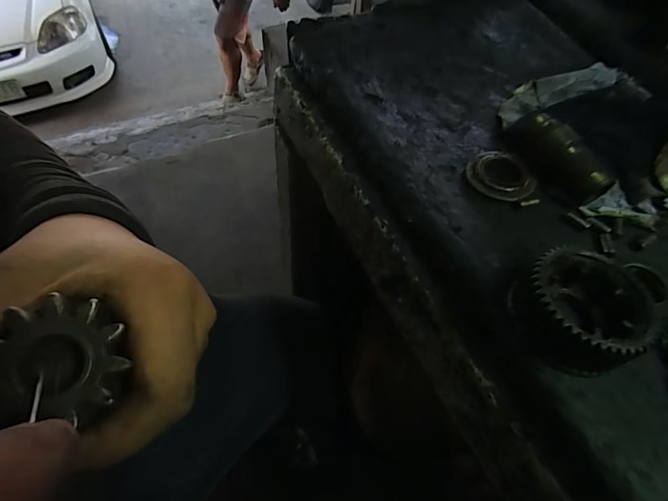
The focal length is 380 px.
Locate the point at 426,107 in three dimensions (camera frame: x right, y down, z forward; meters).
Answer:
(0.080, -0.123, 0.330)

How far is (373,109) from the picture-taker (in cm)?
32.0

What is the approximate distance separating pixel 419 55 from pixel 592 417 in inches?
12.78

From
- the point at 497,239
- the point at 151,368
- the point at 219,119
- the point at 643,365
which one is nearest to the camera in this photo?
the point at 151,368

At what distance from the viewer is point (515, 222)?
0.257 m

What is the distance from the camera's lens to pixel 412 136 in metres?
0.306

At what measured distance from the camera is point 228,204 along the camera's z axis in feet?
4.587

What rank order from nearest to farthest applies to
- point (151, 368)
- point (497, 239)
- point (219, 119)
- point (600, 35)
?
point (151, 368) → point (497, 239) → point (600, 35) → point (219, 119)

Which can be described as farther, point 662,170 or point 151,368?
point 662,170

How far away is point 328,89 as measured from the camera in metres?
0.331

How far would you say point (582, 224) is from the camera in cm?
25.5

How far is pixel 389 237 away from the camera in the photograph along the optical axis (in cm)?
27.6

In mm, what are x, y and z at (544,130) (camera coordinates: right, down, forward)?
(149, -85, 271)

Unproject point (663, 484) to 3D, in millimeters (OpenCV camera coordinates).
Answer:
(147, 104, 171)

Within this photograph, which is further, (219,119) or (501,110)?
(219,119)

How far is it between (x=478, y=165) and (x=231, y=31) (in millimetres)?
2493

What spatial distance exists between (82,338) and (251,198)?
132.7 centimetres

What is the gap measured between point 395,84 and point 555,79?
0.139m

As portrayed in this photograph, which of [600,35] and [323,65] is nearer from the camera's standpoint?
[323,65]

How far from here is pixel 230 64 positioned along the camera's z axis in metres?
2.547

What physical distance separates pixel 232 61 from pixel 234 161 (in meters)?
1.406

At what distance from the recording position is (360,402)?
0.737 m

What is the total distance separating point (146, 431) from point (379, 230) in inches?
8.09
